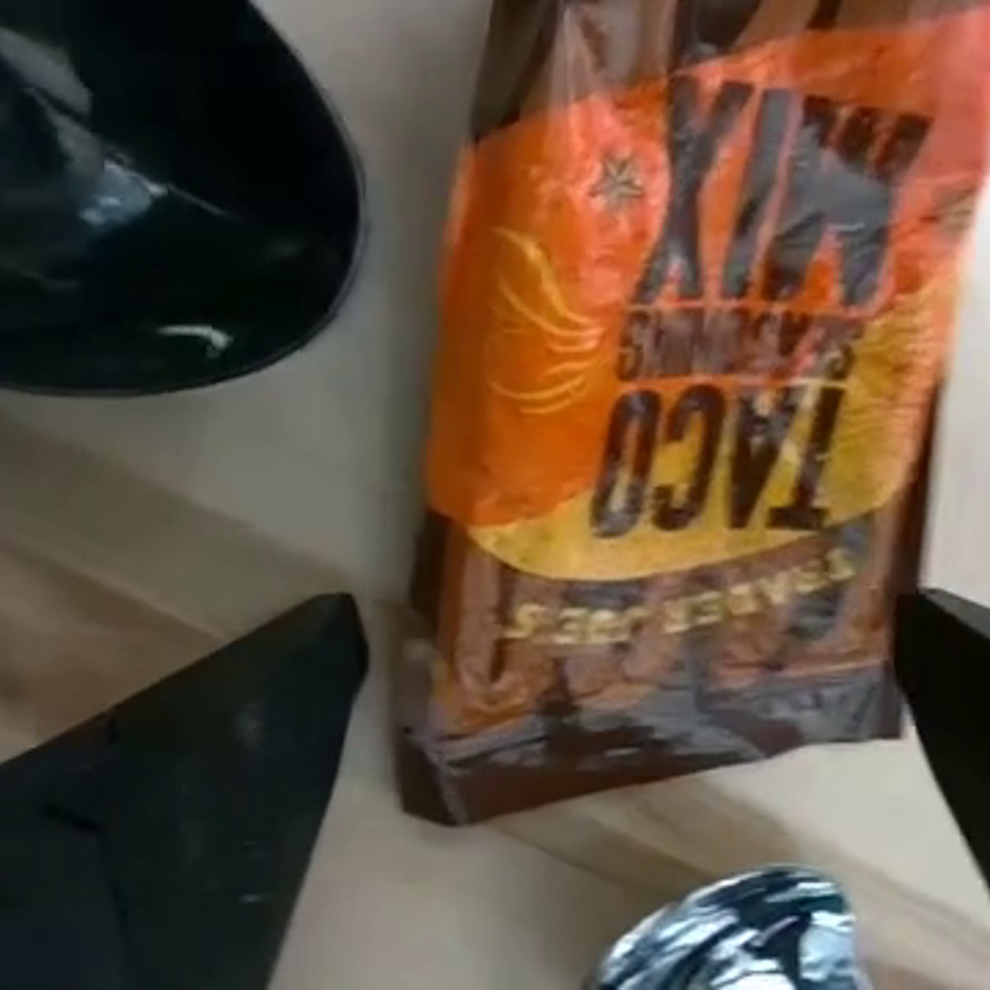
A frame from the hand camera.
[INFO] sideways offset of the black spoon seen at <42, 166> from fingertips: left by 5.2cm
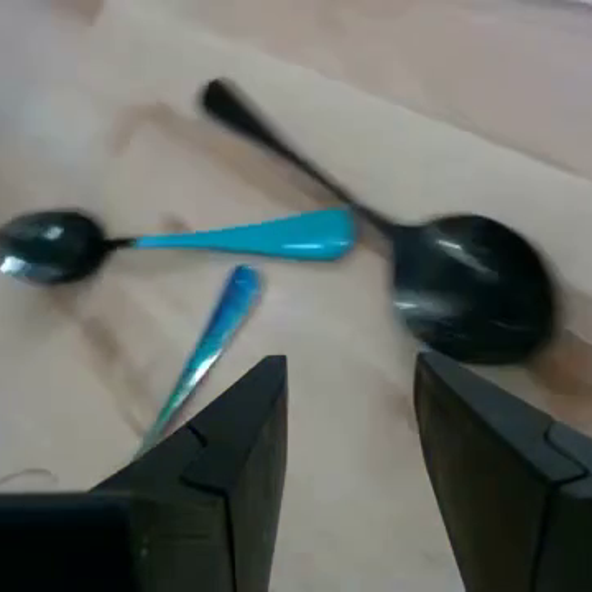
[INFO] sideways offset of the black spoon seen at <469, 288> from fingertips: right by 3.7cm
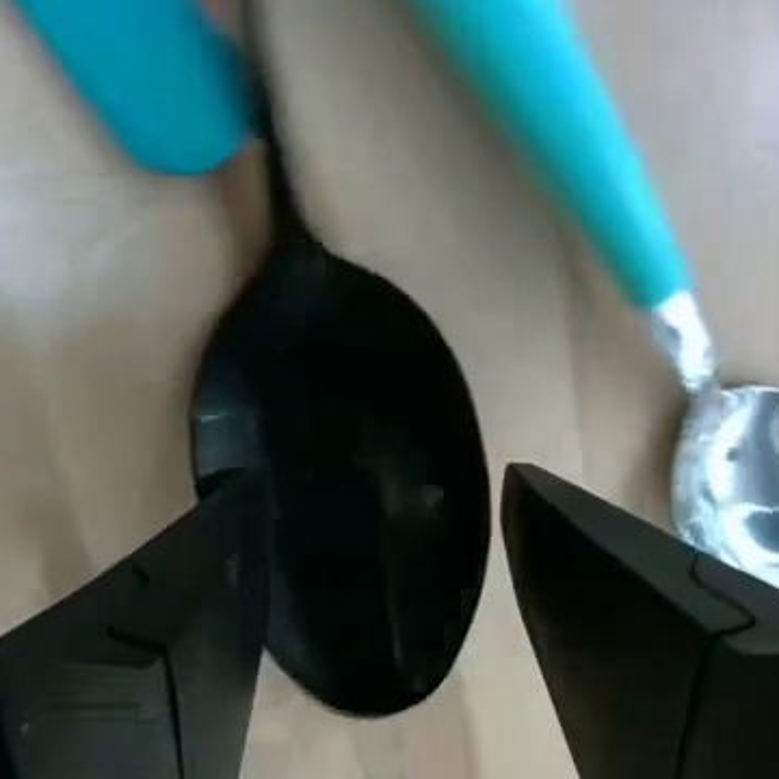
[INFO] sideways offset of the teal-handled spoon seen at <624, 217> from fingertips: right by 3.6cm
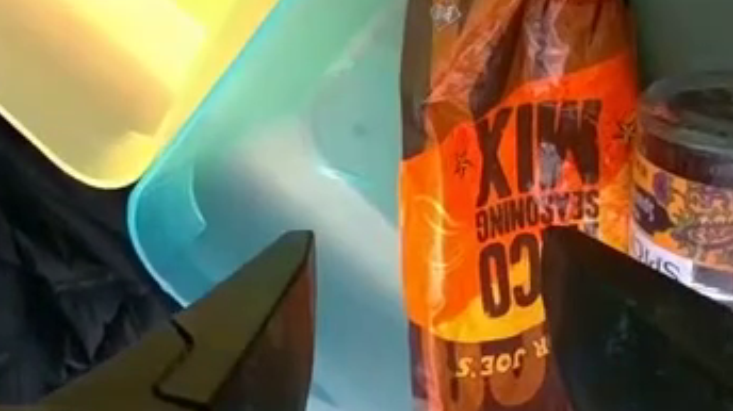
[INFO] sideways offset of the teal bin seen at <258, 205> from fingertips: left by 5.0cm
